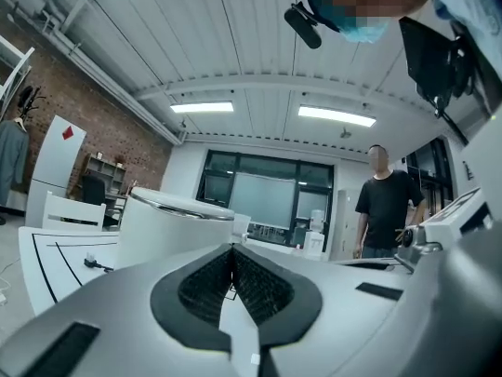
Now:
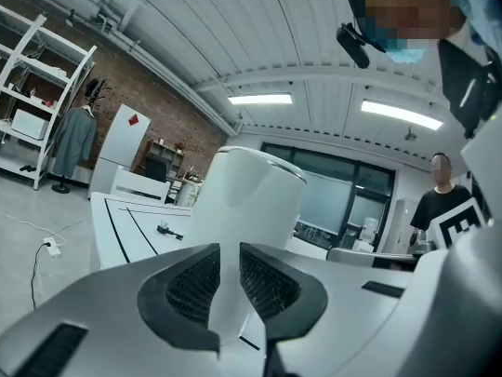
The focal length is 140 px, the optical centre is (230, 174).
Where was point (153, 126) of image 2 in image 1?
[90, 138]
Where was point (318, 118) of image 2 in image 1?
[259, 124]
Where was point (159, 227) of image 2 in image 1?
[86, 261]
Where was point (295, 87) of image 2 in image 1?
[236, 96]
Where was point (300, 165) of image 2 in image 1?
[246, 169]
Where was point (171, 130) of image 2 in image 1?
[110, 142]
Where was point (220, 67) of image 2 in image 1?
[163, 74]
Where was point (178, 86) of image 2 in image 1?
[118, 93]
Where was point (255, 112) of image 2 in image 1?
[198, 120]
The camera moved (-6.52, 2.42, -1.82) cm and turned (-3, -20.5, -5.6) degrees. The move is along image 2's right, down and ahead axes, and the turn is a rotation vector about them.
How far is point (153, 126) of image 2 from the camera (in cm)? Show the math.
In image 1: (90, 138)
Lens distortion: too large to triangulate
Estimated depth: about 260.1 cm
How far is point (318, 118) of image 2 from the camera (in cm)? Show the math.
In image 1: (259, 124)
Lens distortion: too large to triangulate
Estimated depth: about 248.8 cm
